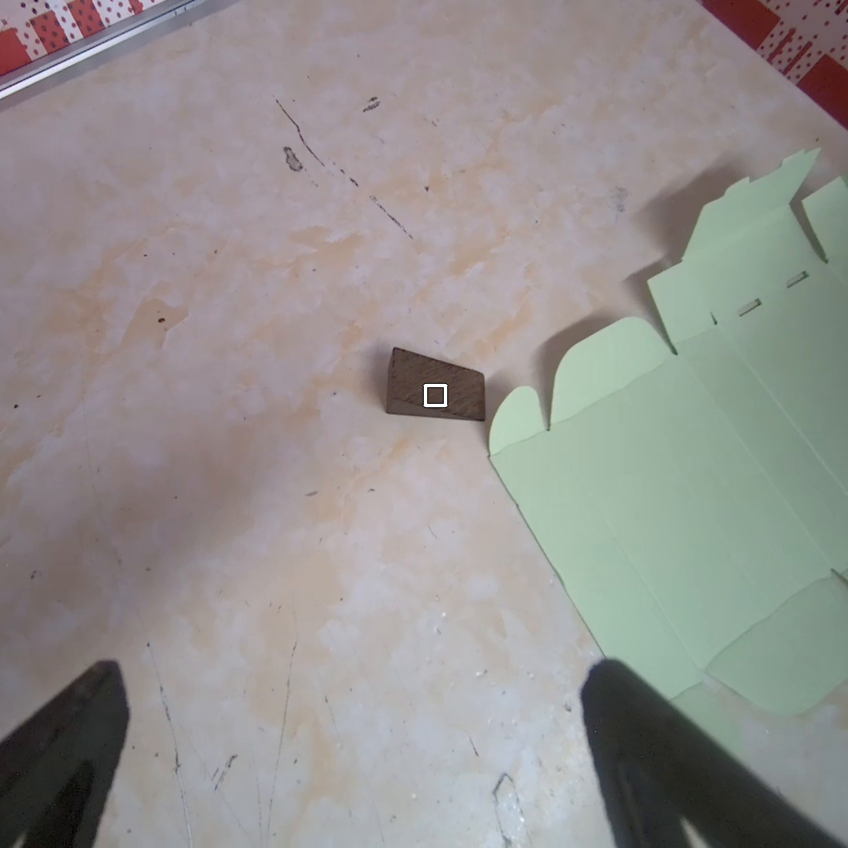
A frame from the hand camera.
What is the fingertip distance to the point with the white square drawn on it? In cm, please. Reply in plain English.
19.7 cm, roughly.
